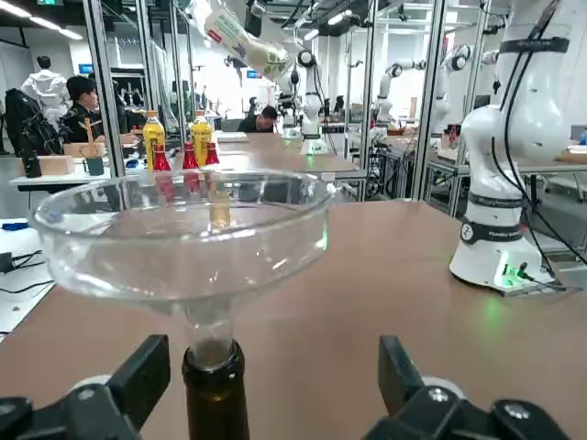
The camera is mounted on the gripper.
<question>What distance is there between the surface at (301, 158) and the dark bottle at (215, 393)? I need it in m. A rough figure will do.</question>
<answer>2.33 m</answer>
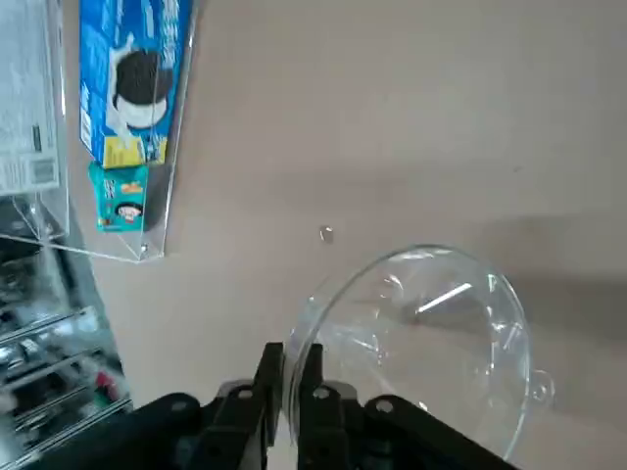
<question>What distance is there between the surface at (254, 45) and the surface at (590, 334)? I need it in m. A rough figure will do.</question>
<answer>0.30 m</answer>
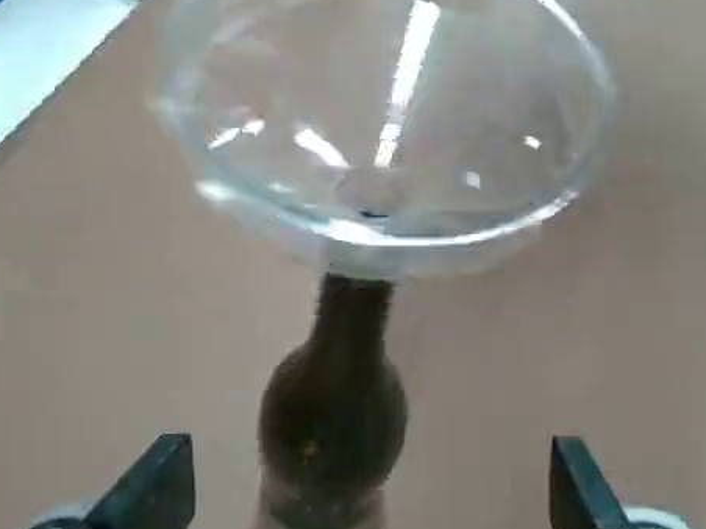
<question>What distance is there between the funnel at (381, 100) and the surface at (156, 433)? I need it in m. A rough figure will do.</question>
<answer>0.35 m</answer>
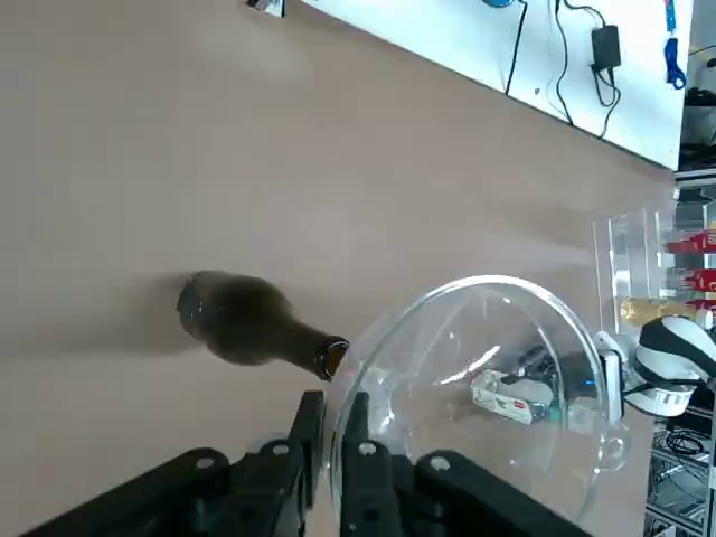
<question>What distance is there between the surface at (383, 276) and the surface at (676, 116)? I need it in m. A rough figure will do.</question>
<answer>1.06 m</answer>
